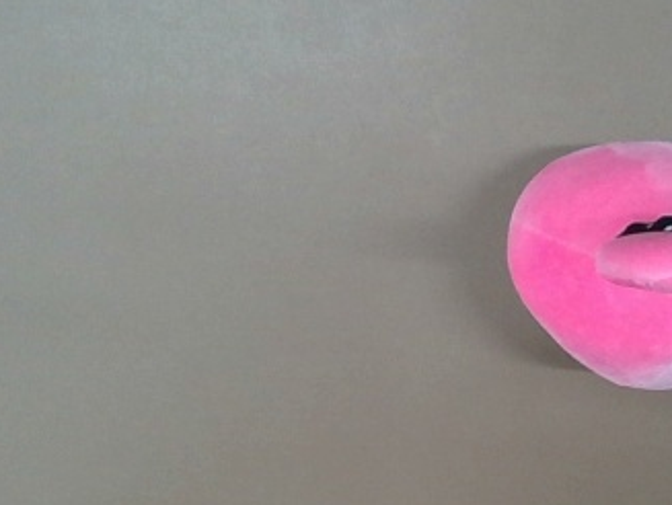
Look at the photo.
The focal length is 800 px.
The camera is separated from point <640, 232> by 382 millimetres.
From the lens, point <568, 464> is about 583 millimetres away.
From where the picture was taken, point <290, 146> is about 599 millimetres away.
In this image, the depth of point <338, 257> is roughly 604 millimetres.
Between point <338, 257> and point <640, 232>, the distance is 267 millimetres.
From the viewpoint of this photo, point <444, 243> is 581 millimetres away.
